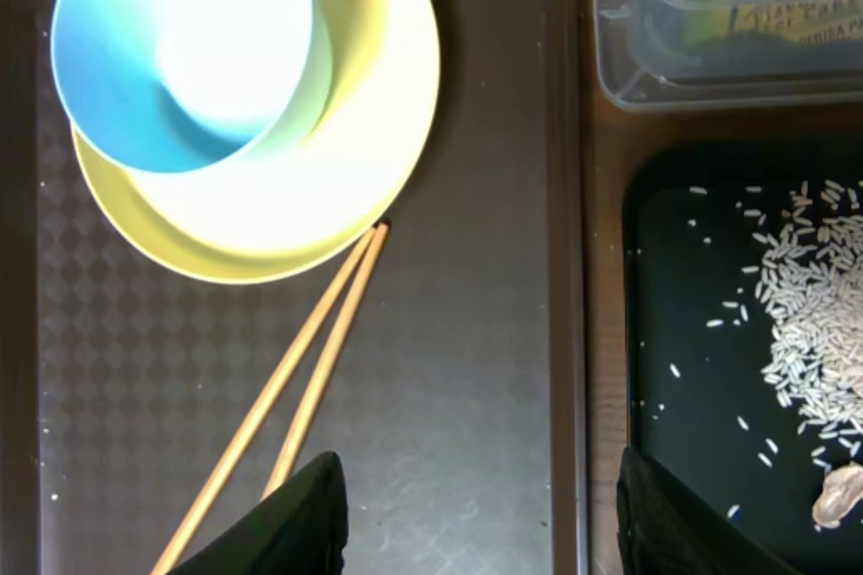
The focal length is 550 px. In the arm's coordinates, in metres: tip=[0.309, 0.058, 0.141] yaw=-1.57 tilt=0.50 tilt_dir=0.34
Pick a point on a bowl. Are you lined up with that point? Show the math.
Bowl: pixel (195, 76)
Spot straight below the gripper: (531, 391)
Error right in the picture ≈ -0.168 m
Error up in the picture ≈ 0.153 m
Picture right, in the arm's axes = (cos(yaw), sin(yaw)) = (cos(-1.57), sin(-1.57)) = (0.001, -1.000)
Picture up, in the arm's axes = (-sin(yaw), cos(yaw)) = (1.000, 0.001)
Move = error right × picture right + error up × picture up = -0.168 × (0.001, -1.000) + 0.153 × (1.000, 0.001) = (0.153, 0.168) m
Goal = tip + move = (0.309, 0.058) + (0.153, 0.168) = (0.462, 0.226) m
Distance to move = √(0.153² + 0.168²) = 0.227 m
Lined up (within 0.02 m)? 0.227 ≥ 0.02, so no
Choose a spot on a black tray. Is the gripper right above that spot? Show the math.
Black tray: pixel (682, 274)
Spot straight below the gripper: (531, 391)
Error right in the picture ≈ 0.064 m
Error up in the picture ≈ 0.052 m
Picture right, in the arm's axes = (cos(yaw), sin(yaw)) = (cos(-1.57), sin(-1.57)) = (0.001, -1.000)
Picture up, in the arm's axes = (-sin(yaw), cos(yaw)) = (1.000, 0.001)
Move = error right × picture right + error up × picture up = 0.064 × (0.001, -1.000) + 0.052 × (1.000, 0.001) = (0.052, -0.064) m
Goal = tip + move = (0.309, 0.058) + (0.052, -0.064) = (0.361, -0.006) m
Distance to move = √(0.052² + (-0.064)²) = 0.082 m
Lined up (within 0.02 m)? 0.082 ≥ 0.02, so no
